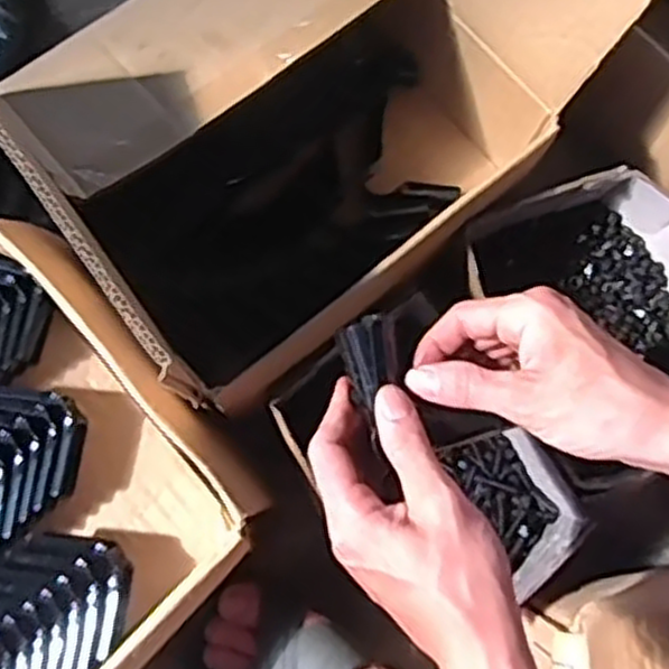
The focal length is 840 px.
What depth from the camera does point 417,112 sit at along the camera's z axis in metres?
0.71

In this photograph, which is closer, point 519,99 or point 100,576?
point 100,576

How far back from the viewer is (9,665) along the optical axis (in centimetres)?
53.5

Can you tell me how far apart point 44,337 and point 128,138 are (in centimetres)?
15.9

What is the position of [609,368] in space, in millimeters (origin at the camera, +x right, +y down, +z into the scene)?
(128, 14, 406)

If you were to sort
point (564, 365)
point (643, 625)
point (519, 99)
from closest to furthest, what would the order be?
point (564, 365) → point (643, 625) → point (519, 99)

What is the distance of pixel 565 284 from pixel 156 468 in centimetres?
35.1

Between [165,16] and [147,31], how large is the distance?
19mm

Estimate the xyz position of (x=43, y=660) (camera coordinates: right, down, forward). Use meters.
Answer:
(-0.176, 0.192, 0.538)

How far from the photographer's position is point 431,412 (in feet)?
1.50

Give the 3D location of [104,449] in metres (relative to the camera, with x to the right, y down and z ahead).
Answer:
(-0.158, 0.076, 0.592)

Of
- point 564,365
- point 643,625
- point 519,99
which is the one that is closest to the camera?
point 564,365

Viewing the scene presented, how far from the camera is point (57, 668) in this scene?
0.54 meters

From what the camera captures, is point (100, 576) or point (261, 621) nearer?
point (100, 576)

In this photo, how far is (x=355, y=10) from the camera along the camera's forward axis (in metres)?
0.56

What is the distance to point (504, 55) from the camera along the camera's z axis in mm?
583

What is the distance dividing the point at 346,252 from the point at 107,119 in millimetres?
213

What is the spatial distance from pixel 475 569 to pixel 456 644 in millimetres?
32

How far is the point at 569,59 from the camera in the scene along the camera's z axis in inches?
21.36

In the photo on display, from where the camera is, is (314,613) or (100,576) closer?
(100,576)

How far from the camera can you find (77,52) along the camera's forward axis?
57.4 cm

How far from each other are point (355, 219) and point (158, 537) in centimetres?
27.7

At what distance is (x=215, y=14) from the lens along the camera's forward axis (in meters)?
0.58
